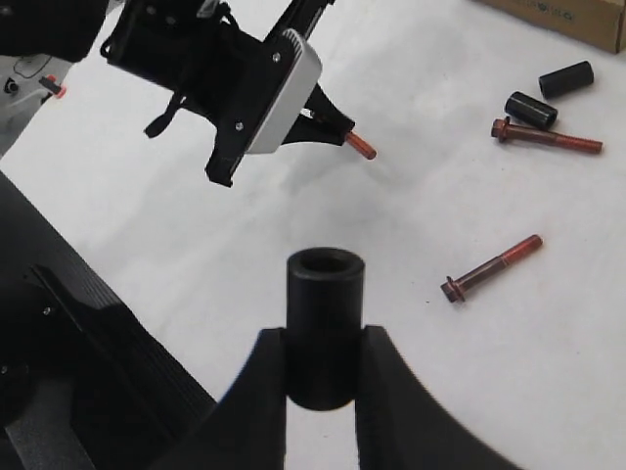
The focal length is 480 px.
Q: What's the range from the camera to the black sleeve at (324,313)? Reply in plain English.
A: It's 10.4 cm away.
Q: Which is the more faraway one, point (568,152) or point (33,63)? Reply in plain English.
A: That's point (33,63).
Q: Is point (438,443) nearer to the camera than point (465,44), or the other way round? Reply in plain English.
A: Point (438,443) is closest.
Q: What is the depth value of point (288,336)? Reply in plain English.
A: About 10.9 cm from the camera.
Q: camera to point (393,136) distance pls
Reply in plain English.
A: Depth: 42.3 cm.
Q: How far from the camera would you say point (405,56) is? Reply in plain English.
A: 44.9 cm or so.
